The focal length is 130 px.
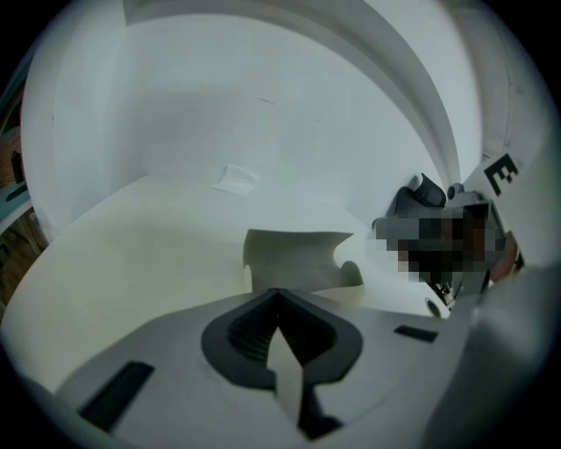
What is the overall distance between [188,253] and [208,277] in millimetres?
48

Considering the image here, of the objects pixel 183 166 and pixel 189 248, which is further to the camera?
pixel 183 166

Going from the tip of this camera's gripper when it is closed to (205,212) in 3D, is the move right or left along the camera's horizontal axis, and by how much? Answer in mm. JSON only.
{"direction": "left", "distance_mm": 156}

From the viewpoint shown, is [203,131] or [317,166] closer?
[203,131]

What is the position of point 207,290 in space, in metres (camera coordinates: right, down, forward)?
(-0.076, 0.069, 0.119)

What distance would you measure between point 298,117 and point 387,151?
0.461 meters

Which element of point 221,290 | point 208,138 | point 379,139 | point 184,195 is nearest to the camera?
point 221,290

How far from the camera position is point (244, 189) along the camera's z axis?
400mm

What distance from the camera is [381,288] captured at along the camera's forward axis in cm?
19.2

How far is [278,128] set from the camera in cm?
35.1

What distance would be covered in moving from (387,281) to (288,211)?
0.285 m

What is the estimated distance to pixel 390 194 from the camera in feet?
2.069

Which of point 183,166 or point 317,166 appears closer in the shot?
point 183,166

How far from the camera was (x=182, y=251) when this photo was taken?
148mm

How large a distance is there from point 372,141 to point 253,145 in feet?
1.582

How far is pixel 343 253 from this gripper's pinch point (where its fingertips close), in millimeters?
183

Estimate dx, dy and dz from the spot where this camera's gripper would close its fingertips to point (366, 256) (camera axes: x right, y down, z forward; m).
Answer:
(0.192, 0.021, 0.162)

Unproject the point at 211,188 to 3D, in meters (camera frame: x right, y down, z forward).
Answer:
(-0.198, -0.105, 0.347)

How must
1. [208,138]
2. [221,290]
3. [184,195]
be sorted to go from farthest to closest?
[208,138] → [184,195] → [221,290]

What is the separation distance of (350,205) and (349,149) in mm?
263

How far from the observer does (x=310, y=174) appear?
46.3cm

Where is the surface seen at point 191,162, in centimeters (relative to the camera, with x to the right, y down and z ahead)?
(-27.3, -18.9, 33.8)

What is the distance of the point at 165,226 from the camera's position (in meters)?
0.172

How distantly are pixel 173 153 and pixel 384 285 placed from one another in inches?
24.67

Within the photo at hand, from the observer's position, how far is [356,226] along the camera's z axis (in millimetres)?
422

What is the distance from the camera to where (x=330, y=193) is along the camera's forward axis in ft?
1.731
